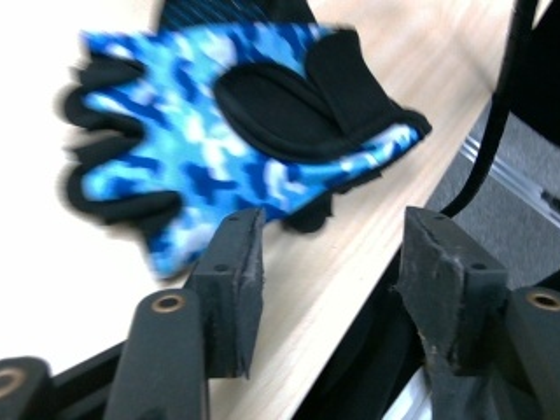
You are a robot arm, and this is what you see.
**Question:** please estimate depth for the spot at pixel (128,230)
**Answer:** 5.1 inches

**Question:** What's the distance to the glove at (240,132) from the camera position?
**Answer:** 5.4 inches

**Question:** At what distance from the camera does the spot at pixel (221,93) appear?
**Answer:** 5.5 inches

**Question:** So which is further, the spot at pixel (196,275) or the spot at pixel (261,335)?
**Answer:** the spot at pixel (261,335)

